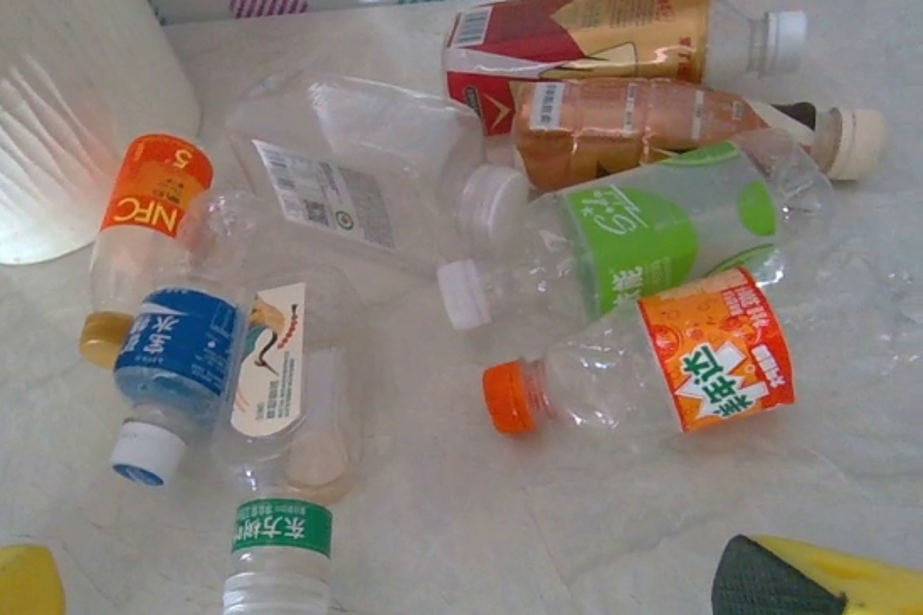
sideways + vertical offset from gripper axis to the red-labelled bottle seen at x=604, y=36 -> Right: 11.5 cm; up: 5.7 cm.
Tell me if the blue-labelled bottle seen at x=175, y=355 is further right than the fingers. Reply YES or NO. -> NO.
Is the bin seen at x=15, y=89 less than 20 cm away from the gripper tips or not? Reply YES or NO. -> NO.
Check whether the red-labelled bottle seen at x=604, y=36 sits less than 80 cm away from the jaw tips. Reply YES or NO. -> YES.
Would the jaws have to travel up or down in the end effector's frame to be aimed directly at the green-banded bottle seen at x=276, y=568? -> Down.
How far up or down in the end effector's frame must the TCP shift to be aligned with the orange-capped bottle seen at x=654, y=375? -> Down: 5.1 cm.
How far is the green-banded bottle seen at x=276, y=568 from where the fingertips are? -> 17.3 cm.
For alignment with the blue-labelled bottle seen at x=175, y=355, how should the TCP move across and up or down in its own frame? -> Left: 9.7 cm; down: 7.7 cm.
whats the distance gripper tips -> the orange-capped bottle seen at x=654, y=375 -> 18.2 cm.
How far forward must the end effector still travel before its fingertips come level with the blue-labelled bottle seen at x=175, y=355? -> 20.4 cm.
